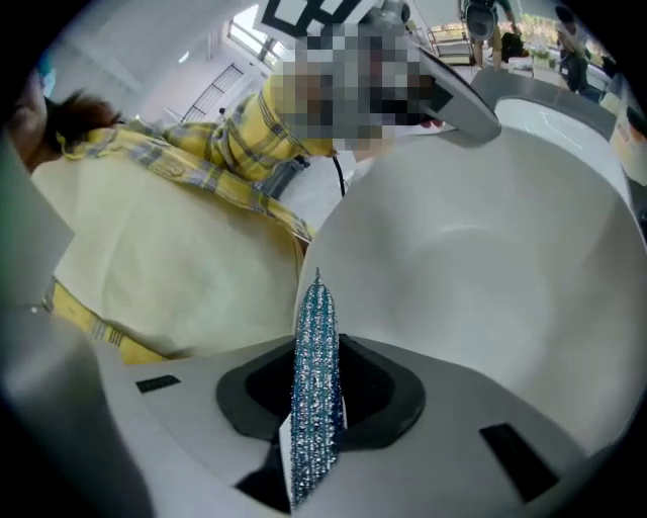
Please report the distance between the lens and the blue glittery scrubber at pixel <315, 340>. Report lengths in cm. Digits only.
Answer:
7.9
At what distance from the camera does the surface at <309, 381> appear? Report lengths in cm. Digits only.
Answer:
6.4
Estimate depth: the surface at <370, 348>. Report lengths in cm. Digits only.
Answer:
7.5
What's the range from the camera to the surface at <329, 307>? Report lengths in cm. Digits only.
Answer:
9.5
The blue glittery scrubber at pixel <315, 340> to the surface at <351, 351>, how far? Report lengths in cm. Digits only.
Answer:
2.1
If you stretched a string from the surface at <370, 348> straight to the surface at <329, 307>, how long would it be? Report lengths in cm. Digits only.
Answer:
3.5
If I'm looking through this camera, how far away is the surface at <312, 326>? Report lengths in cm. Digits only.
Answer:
8.5
